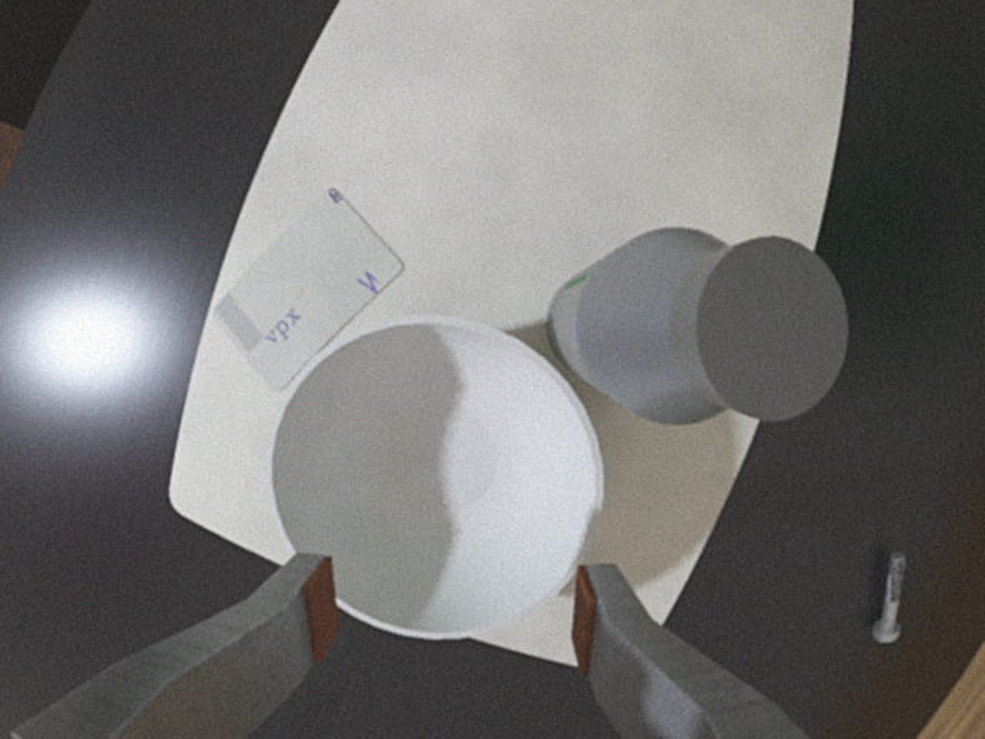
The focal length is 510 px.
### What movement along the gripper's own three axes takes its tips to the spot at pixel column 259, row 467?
Roughly 10.5 centimetres left, 0.7 centimetres up and 10.2 centimetres forward.

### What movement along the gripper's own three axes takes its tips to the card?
Roughly 7.6 centimetres left, 9.3 centimetres up and 9.9 centimetres forward.

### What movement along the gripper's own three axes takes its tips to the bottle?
Roughly 4.7 centimetres right, 7.3 centimetres up and 5.0 centimetres back.

